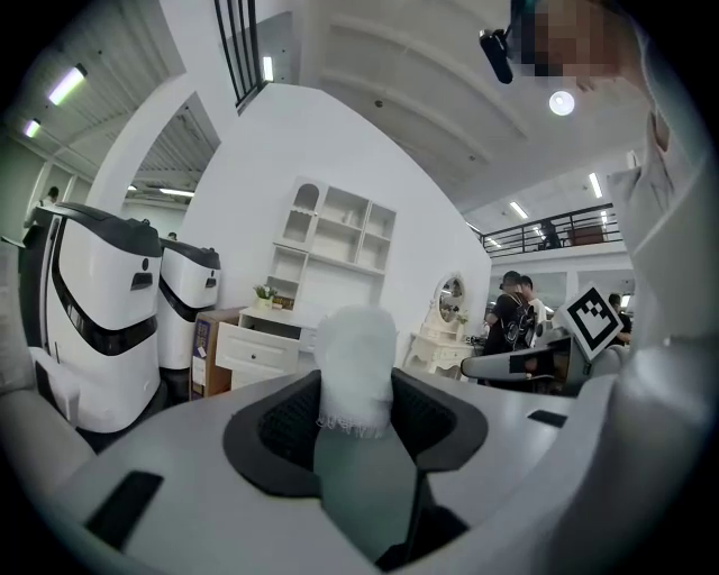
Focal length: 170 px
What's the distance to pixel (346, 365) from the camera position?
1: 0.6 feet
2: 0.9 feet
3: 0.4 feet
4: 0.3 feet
4
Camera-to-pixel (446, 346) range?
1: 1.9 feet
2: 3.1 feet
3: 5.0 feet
3
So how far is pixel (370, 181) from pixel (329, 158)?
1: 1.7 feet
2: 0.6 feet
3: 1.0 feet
1
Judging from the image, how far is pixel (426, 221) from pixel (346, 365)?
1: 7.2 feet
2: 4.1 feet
1
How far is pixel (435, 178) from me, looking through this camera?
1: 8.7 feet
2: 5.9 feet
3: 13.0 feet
3
